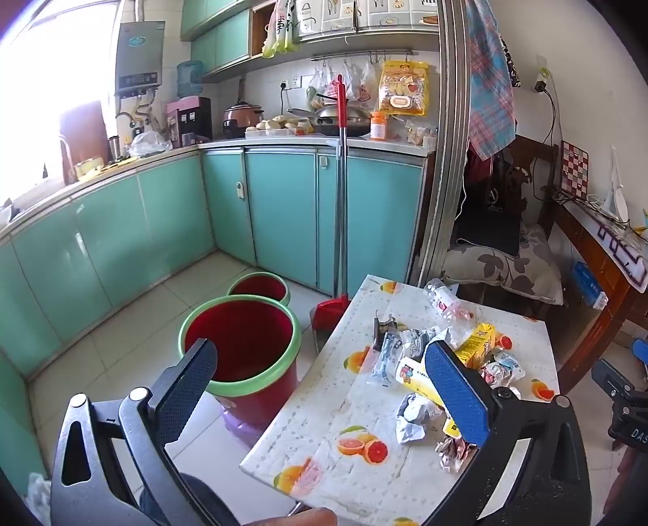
the surface at 294,395 camera distance: 373 mm.
the surface at 227,144 ↔ the surface at 294,395 distance: 1196 mm.
estimated depth of the surface at 491,328: 398 mm.
distance between the surface at 303,232 and the surface at 335,244: 270 mm.
camera-to-surface at 136,128 distance: 1200 mm.
the surface at 320,300 depth value: 1234 mm.
